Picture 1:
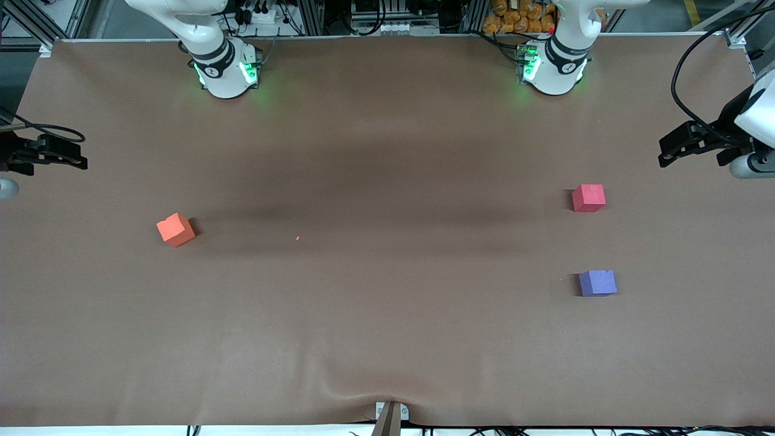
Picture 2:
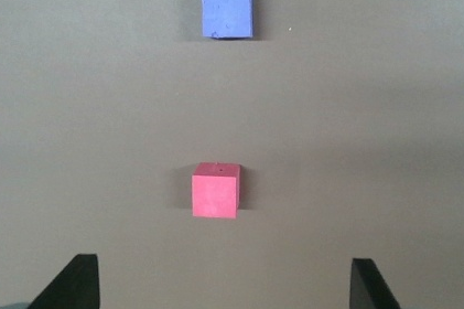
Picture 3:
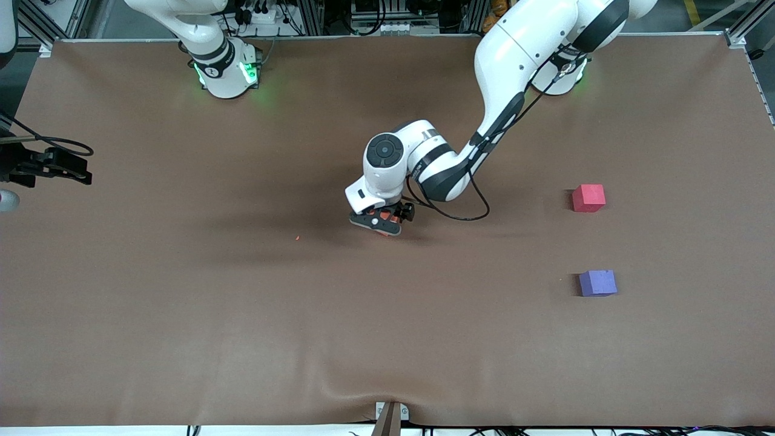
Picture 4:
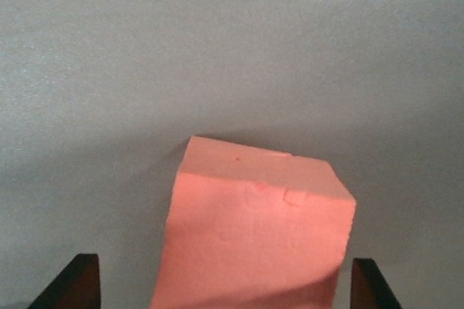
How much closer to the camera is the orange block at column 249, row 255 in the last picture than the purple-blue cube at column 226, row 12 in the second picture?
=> 400 millimetres
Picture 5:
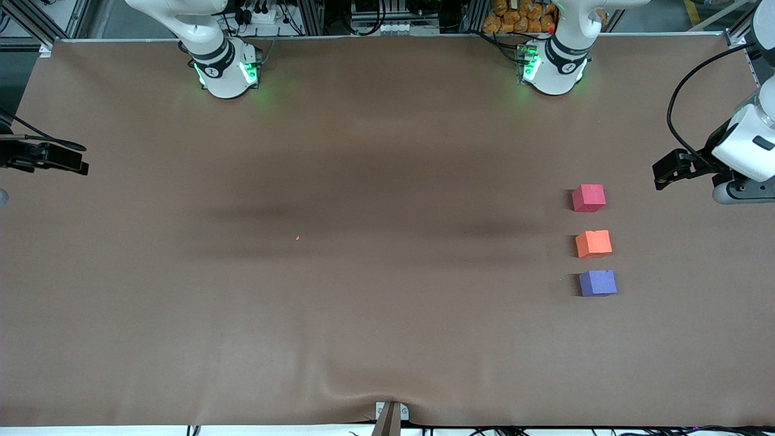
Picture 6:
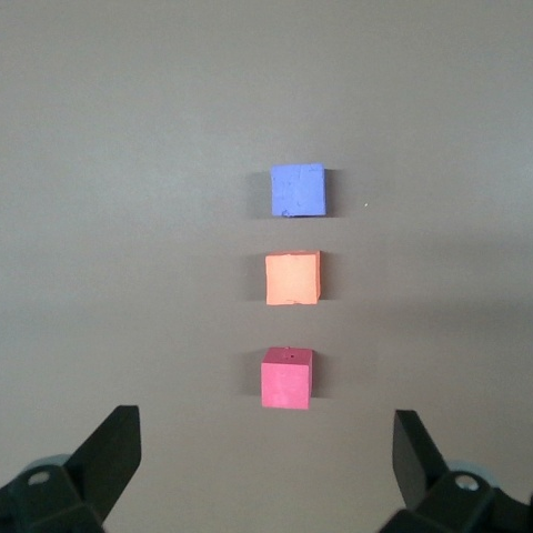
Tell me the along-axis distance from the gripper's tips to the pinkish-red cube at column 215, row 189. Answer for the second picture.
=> about 411 millimetres
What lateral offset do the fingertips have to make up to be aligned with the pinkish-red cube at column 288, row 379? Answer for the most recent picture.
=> right by 2 millimetres
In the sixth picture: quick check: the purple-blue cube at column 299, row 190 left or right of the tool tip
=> right
